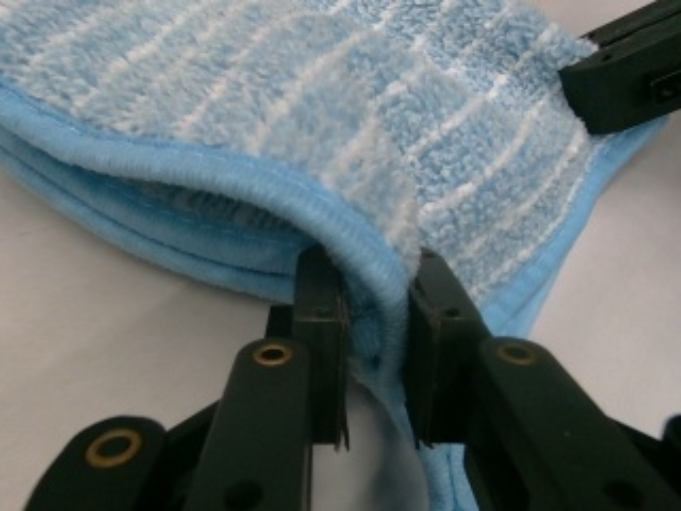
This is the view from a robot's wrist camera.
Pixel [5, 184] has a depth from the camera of 0.117 meters.
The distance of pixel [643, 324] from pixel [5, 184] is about 0.184 meters.
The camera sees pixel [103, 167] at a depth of 0.083 meters.
